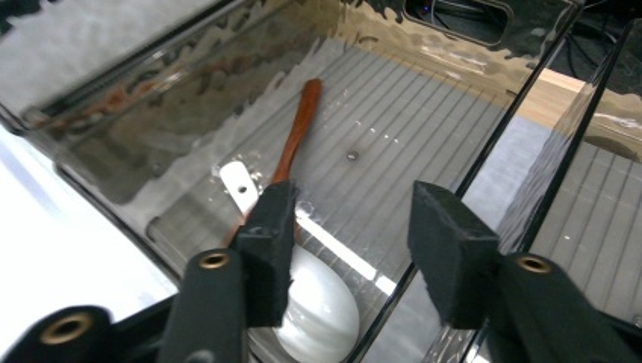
Taking depth into account, the slim reddish-brown wooden spoon at (299, 136) and the surface at (412, 330) are 145 millimeters apart.
In this image, the depth of the surface at (273, 27) is roughly 237 millimeters.
Along the camera's viewing axis, the glossy white spoon at (309, 297) is 162 millimeters out.
In camera coordinates, the surface at (21, 291) has a depth of 192 millimeters.
The depth of the slim reddish-brown wooden spoon at (299, 136) is 240 millimeters.
The photo places the surface at (85, 73) at a depth of 296 millimeters.
Along the camera's viewing axis, the surface at (529, 206) is 136 millimeters out.
